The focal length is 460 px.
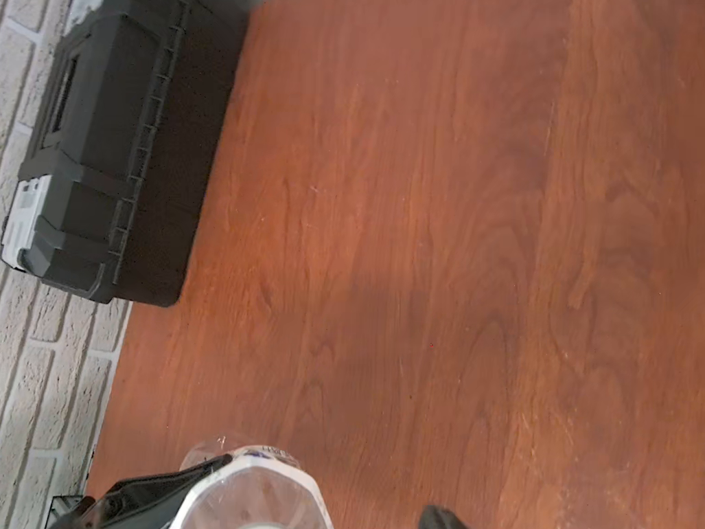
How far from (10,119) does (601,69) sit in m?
0.647

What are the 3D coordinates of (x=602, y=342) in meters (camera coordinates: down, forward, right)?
(0.042, 0.299, 0.137)

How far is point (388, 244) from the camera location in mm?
399

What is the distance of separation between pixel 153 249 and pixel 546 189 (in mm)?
397

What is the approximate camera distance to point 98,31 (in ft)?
1.541

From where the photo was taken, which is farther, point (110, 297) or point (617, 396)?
point (110, 297)

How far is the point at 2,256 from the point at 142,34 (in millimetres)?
295

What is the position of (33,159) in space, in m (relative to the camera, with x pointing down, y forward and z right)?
(-0.120, 0.497, -0.387)

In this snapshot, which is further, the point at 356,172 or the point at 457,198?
the point at 356,172

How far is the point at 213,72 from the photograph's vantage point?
0.571 metres

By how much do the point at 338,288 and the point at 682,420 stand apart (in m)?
0.235

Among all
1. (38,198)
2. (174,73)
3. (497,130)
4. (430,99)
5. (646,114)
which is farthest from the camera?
(174,73)

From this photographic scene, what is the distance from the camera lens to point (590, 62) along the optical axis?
0.351 meters

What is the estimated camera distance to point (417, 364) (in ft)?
1.167

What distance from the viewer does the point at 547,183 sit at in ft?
1.123

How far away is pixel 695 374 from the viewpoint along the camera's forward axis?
0.900ft

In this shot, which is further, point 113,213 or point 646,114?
point 113,213

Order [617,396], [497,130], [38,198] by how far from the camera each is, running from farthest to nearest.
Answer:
[38,198]
[497,130]
[617,396]

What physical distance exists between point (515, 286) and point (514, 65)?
0.525ft

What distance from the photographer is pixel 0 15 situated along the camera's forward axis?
1.740 ft

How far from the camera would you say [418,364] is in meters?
0.355

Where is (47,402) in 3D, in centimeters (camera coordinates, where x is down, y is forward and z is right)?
(18.7, 59.1, -44.3)

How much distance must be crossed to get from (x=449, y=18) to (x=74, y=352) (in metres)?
0.619
